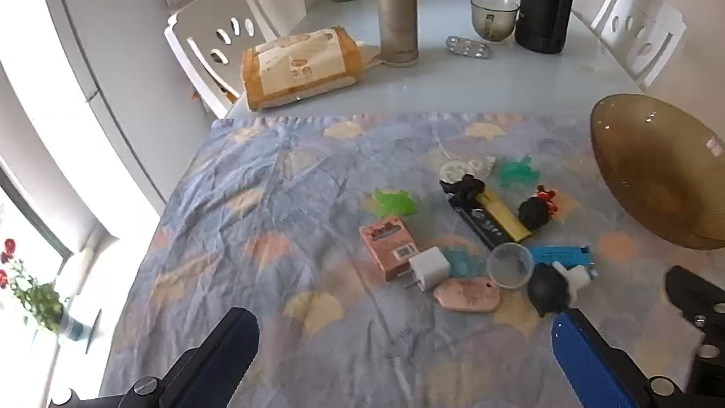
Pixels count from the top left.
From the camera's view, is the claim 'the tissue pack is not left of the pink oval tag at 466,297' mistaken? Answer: yes
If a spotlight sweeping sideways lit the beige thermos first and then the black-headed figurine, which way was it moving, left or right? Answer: right
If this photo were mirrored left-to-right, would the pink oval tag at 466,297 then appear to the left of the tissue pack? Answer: yes
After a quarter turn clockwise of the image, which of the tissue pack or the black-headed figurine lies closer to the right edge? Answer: the tissue pack
